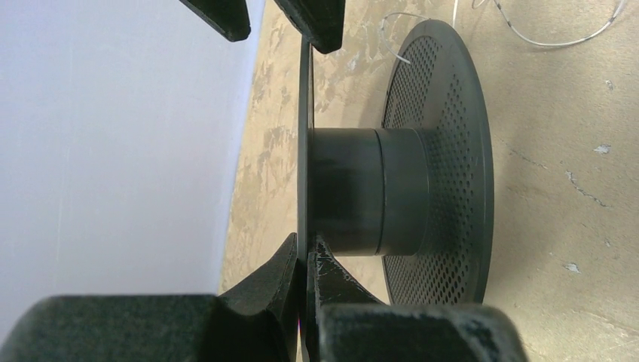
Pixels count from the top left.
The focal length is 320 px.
Estimate how far from the lens pixel [444, 276] is. [centimetres]
14.1 cm
Quick one: depth of pixel [112, 262] in centimetres?
51.5 cm
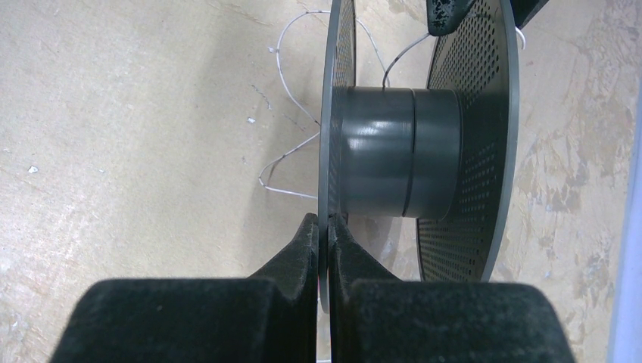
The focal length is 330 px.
Estimate how far from the lens pixel [394, 122] is. [centimetres]
16.9 cm
Quick one: depth of pixel [107, 93] in centimetres?
26.1 cm
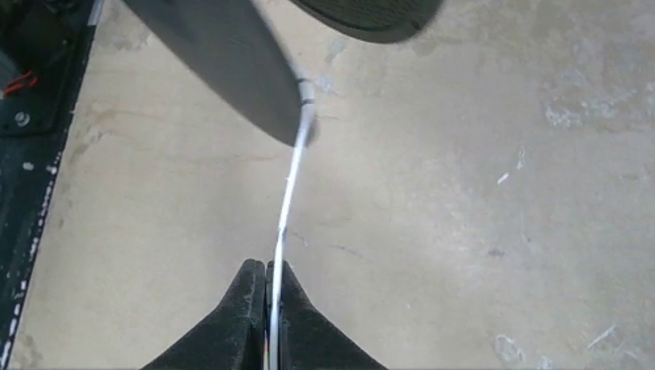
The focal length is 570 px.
Estimate how far from the lens pixel [88, 325] is. [centimetres]
42.3 cm
Quick one: depth of pixel [341, 283] in centimetres?
38.7 cm
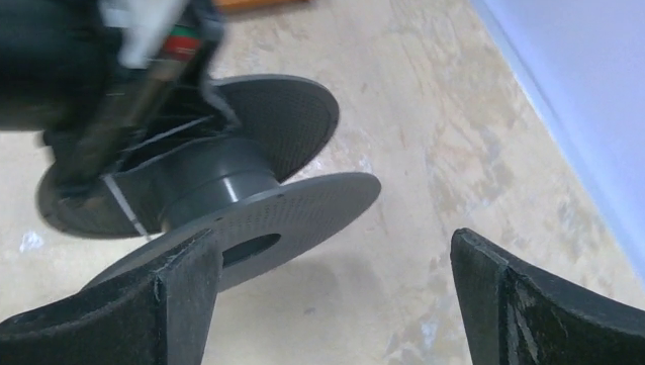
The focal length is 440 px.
Estimate how far from the lens pixel [148, 303] is. [centimetres]
9.4 cm
Quick one: depth of pixel [604, 18] in centimetres?
44.0 cm
